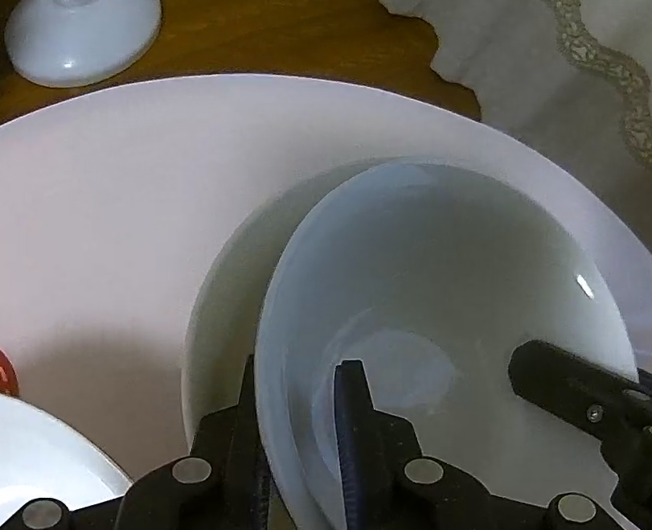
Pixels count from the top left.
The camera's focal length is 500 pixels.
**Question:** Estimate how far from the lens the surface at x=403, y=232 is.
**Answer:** about 14.3cm

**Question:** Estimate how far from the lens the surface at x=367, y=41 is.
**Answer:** about 110.9cm

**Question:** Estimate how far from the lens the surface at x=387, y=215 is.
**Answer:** about 13.7cm

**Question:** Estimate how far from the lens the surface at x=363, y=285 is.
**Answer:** about 14.7cm

